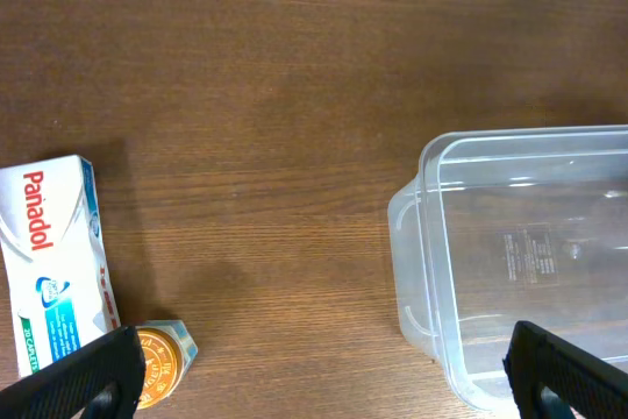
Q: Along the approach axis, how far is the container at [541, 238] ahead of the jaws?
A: 7.3 inches
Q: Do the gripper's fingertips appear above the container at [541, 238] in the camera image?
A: no
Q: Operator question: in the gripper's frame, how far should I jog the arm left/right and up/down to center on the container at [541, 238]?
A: 6.6 inches right; 3.0 inches down
